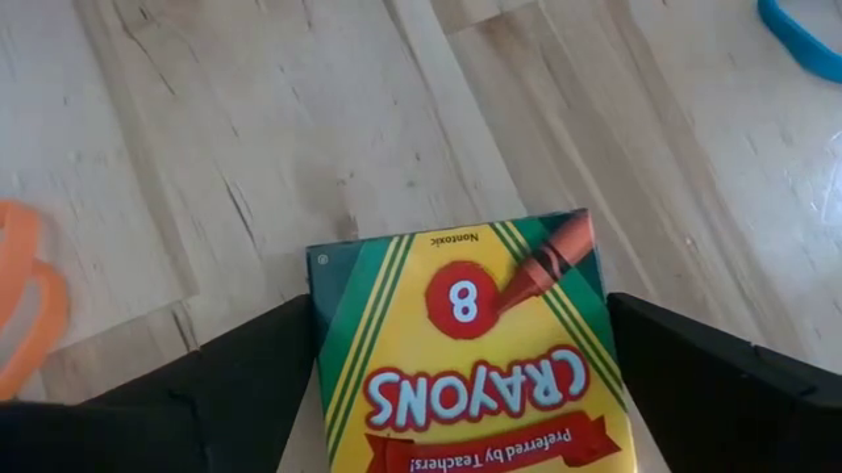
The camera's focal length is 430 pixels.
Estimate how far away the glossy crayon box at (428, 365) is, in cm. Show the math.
True size ≈ 6.3 cm
Edge pixels: (320, 380), (612, 340)
Apparent size = √((612 - 320)² + (380 - 340)²) = 295 px
Distance from the camera = focal length × true size / apparent size = 430 × 6.3 / 295 = 9.2 cm
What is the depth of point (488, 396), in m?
0.09
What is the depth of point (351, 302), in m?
0.09
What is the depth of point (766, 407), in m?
0.06
